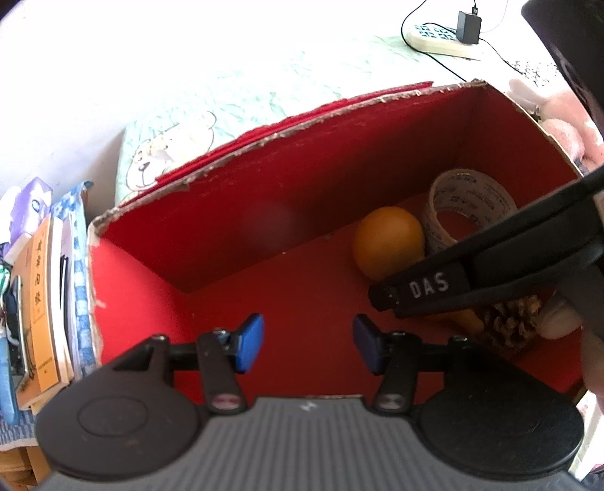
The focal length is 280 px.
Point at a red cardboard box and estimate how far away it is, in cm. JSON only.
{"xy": [339, 159], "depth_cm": 16.0}
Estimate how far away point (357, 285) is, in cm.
20.9
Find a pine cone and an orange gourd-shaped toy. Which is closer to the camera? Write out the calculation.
Pine cone: pixel (509, 324), depth: about 15.3 cm
Orange gourd-shaped toy: pixel (389, 241), depth: about 17.9 cm
Depths: 15.3 < 17.9
Answer: pine cone
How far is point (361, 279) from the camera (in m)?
0.21
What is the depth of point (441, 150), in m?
0.19
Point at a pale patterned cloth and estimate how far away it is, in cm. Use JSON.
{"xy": [264, 87], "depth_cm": 35.4}
